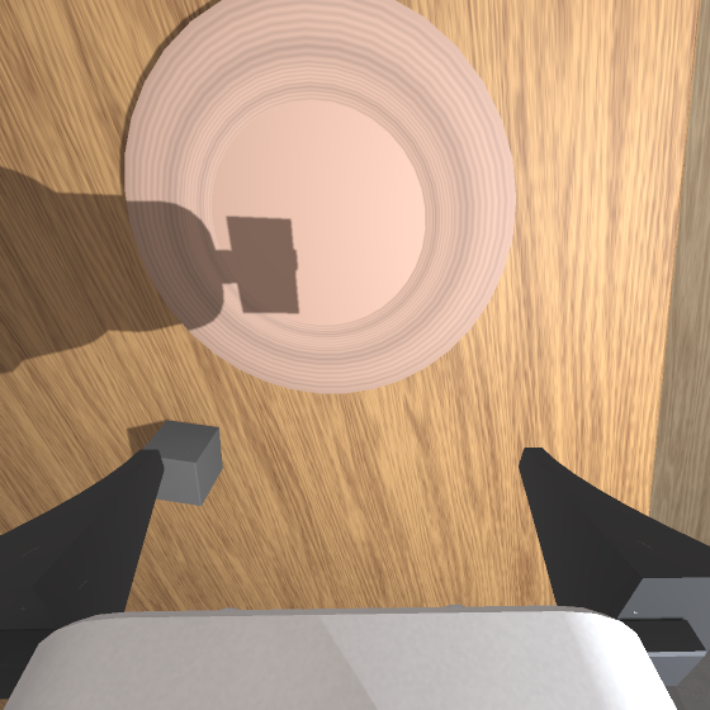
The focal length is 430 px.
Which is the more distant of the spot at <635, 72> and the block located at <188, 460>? block located at <188, 460>
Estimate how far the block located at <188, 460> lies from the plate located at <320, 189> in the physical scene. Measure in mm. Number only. 226
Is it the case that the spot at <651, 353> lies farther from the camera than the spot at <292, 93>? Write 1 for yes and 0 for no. 1
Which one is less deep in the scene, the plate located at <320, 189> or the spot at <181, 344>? plate located at <320, 189>
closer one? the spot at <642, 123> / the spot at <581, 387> spot at <642, 123>
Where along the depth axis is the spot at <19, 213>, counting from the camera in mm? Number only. 310
